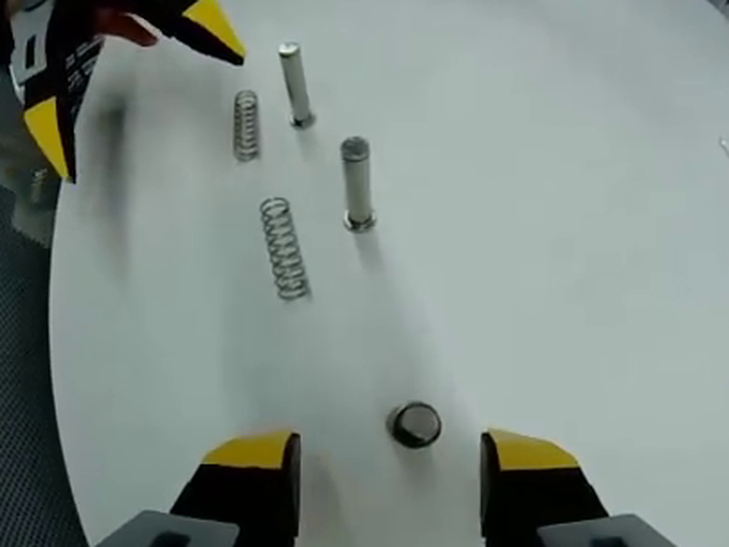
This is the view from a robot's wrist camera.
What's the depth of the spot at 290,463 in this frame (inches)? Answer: 4 inches
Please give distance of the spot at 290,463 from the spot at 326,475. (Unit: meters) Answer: 0.07 meters
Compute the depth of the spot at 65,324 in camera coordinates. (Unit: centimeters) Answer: 18 centimeters
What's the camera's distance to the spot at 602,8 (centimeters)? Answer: 32 centimeters
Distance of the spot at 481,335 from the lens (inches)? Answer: 7 inches
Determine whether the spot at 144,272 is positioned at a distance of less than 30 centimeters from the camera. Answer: Yes
